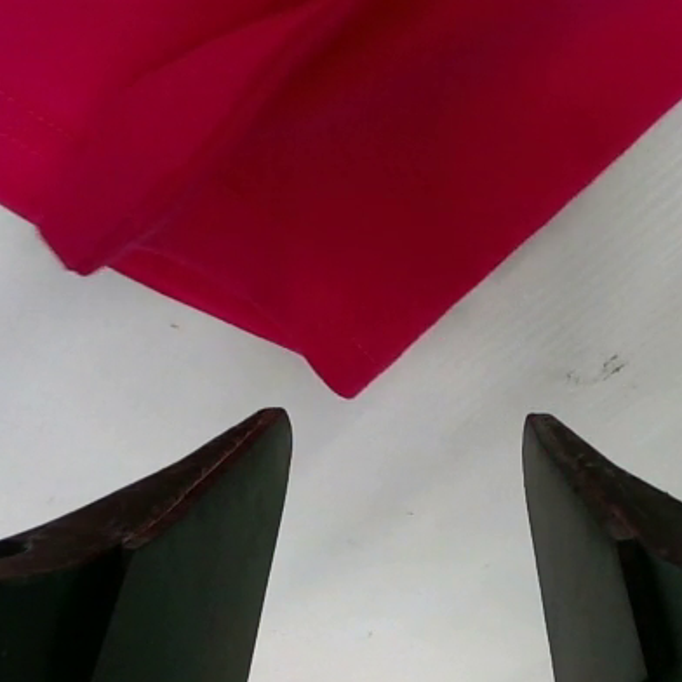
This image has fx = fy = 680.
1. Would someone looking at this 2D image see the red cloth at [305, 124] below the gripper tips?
no
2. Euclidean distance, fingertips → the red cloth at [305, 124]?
6.6 cm
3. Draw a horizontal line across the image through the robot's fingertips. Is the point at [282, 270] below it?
no
